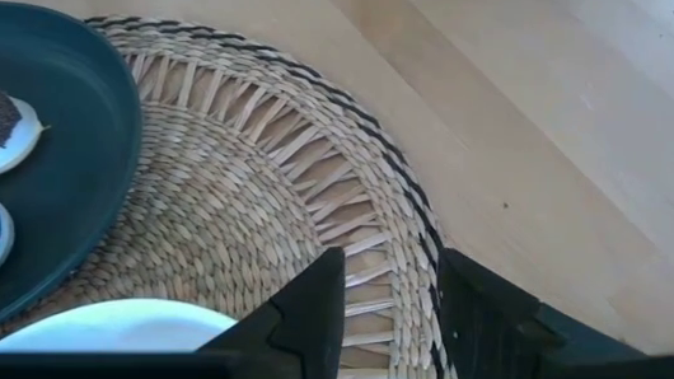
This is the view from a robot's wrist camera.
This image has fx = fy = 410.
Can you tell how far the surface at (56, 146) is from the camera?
235 millimetres

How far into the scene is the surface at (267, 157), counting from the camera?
241 millimetres

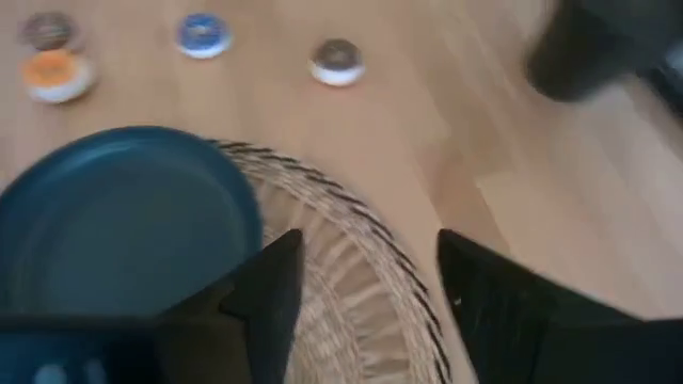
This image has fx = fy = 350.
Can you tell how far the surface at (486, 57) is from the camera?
375 millimetres

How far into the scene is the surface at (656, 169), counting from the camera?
337 millimetres

